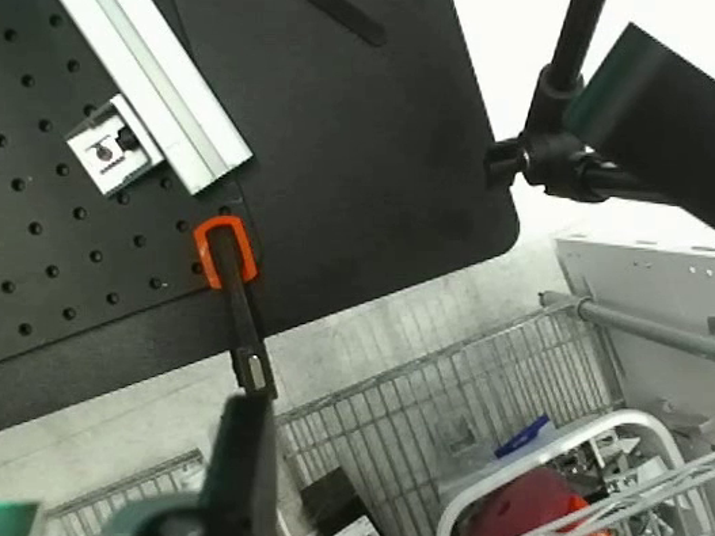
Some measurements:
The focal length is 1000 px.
Which of these is closer to the viewer: point (181, 105) or point (577, 333)?
Answer: point (181, 105)
i need the depth for point (78, 481)
Answer: approximately 132 cm
Give the depth of point (620, 426) relative to the camera.
Answer: approximately 116 cm
300 cm — is point (551, 388) closer than that to the camera?
Answer: yes
How far away does point (628, 266) sit from the point where this was shot?
Answer: approximately 113 cm
What's the camera's distance to point (280, 354)?
Answer: approximately 134 cm
